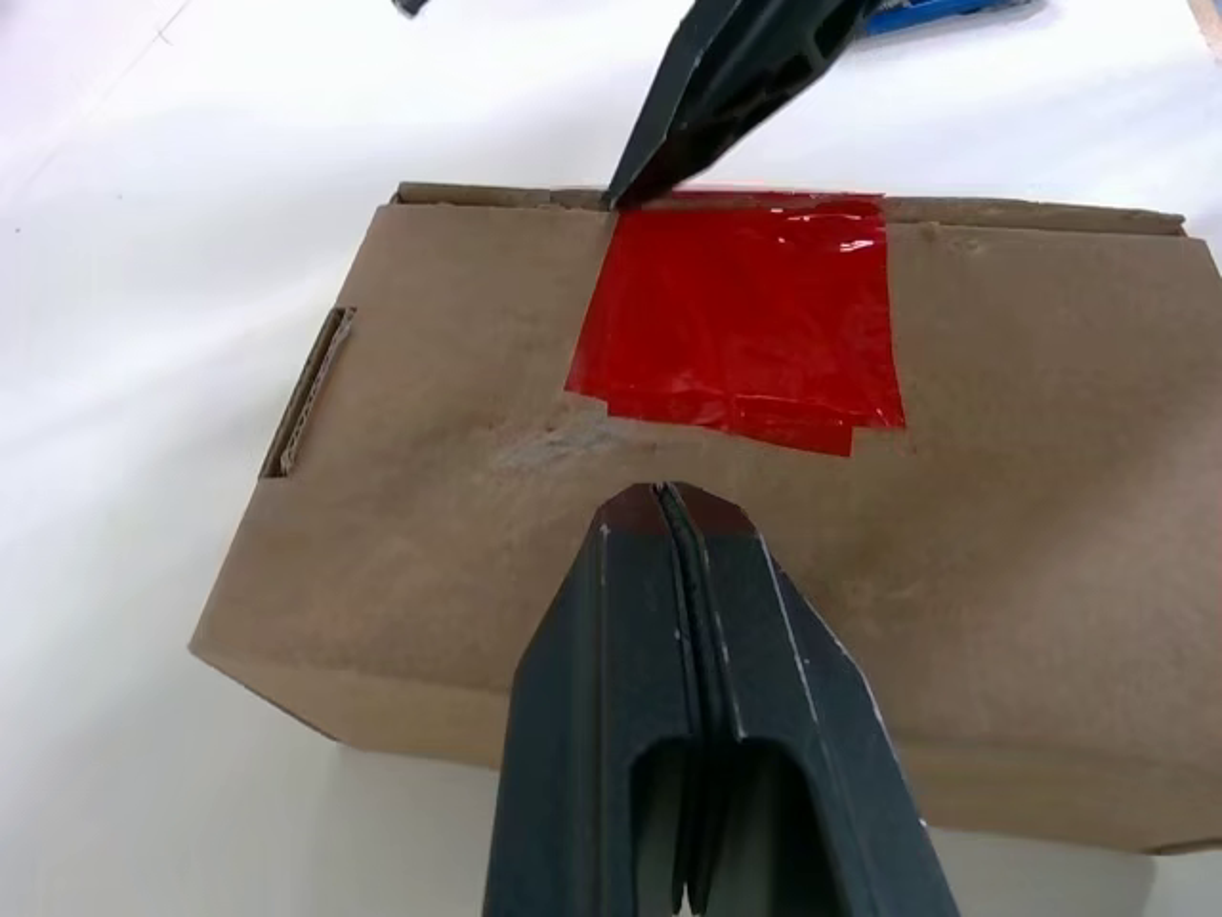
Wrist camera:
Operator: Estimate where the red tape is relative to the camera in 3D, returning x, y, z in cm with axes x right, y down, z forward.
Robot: [2.1, -2.3, 12.4]
